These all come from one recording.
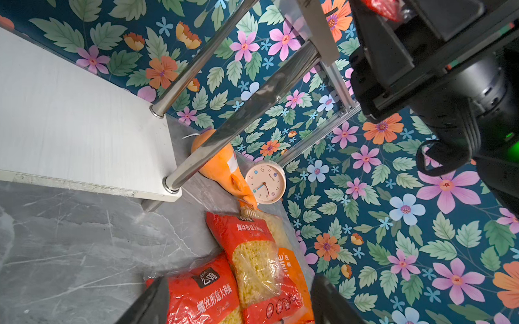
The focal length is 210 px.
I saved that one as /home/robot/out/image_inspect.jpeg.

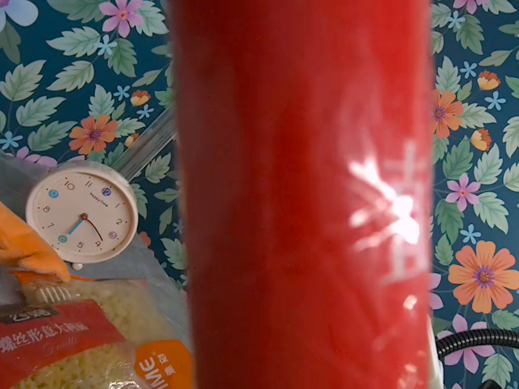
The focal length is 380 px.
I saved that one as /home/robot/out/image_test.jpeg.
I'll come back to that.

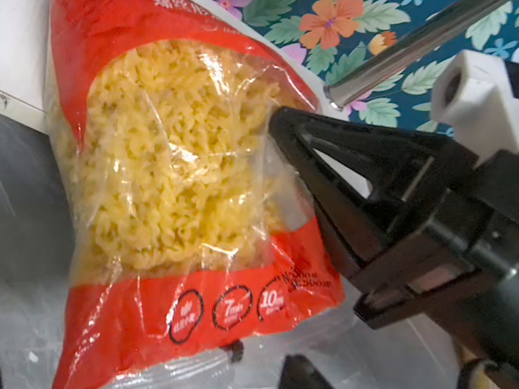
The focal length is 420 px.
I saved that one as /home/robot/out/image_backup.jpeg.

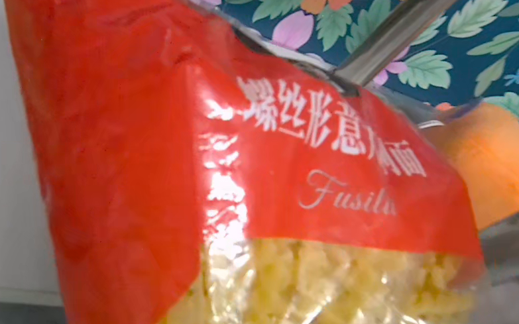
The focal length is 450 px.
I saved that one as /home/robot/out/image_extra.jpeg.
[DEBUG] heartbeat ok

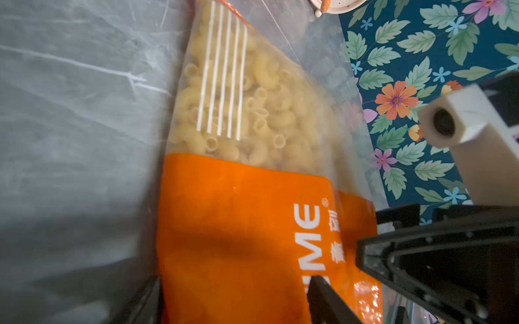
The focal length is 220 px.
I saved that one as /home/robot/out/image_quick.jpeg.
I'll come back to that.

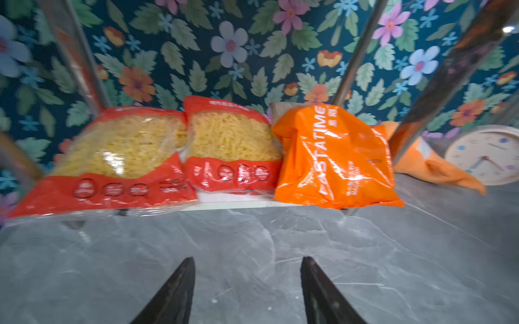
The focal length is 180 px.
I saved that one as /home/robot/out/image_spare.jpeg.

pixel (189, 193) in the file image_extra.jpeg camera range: 8.5 centimetres
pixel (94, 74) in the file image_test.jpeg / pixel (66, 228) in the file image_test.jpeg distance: 25.9 centimetres
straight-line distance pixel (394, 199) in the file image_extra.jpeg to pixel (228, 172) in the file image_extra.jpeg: 6.7 centimetres
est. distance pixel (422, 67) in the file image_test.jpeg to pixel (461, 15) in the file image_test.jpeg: 78.2 centimetres
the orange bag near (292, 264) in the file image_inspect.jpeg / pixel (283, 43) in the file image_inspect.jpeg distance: 53.1 centimetres
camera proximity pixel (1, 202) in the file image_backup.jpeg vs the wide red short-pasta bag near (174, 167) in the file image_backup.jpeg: The wide red short-pasta bag near (174, 167) in the file image_backup.jpeg
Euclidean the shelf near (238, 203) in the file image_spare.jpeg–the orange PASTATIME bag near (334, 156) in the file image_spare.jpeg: 14.5 centimetres
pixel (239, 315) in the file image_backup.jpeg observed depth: 19.2 centimetres
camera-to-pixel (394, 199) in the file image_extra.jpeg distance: 14.6 centimetres
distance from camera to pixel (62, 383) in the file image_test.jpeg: 32.2 centimetres
